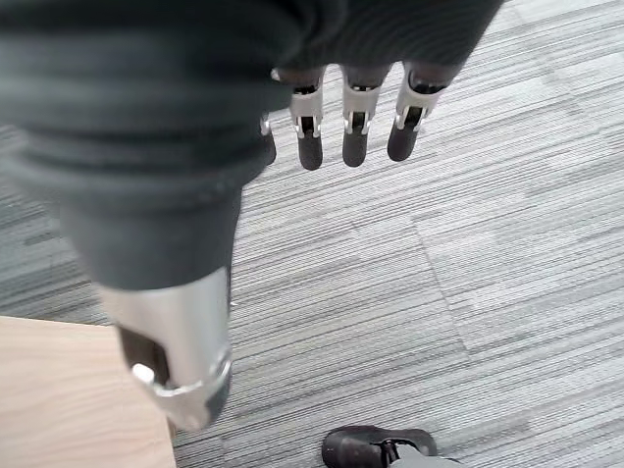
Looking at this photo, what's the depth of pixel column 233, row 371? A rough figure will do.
53 cm
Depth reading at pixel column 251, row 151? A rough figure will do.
6 cm
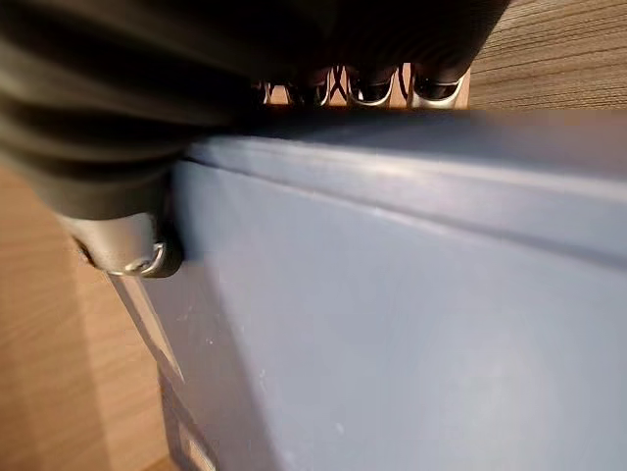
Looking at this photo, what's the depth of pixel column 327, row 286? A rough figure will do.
6 cm
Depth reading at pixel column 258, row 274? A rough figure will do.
8 cm
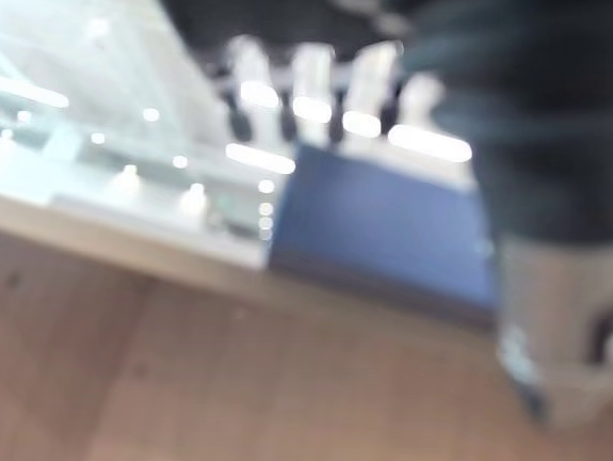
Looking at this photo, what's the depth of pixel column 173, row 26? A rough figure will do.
9 cm
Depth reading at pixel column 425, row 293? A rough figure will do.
17 cm
